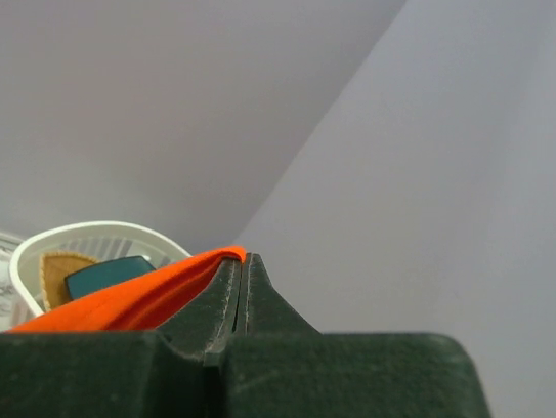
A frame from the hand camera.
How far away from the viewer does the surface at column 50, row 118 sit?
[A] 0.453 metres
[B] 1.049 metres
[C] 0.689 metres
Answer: C
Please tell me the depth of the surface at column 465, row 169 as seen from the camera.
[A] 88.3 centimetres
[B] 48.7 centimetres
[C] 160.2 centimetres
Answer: B
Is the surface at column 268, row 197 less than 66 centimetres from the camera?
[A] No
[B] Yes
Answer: A
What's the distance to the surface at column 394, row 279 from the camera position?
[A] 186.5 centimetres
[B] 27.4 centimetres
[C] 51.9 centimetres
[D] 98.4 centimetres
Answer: C
